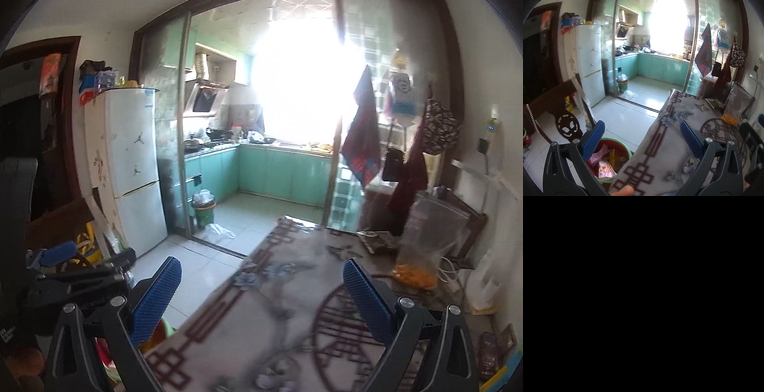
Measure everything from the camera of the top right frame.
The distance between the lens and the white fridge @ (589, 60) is one hundred twenty-three centimetres.
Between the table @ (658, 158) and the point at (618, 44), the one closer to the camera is the table @ (658, 158).
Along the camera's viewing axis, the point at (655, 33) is two hundred sixty-six centimetres out.
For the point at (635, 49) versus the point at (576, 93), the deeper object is the point at (635, 49).
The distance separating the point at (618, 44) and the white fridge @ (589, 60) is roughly one hundred fifty-four centimetres.
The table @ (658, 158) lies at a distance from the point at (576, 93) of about fifty-eight centimetres.
